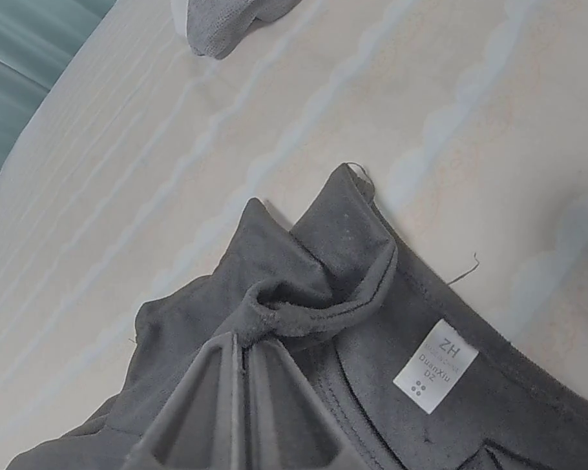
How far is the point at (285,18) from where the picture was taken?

24.9 centimetres

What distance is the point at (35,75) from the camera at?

111.3 centimetres

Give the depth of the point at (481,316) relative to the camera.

12.8 centimetres

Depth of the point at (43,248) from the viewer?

40.0 centimetres

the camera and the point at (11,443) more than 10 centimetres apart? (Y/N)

Y

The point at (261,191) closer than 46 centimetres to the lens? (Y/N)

Y

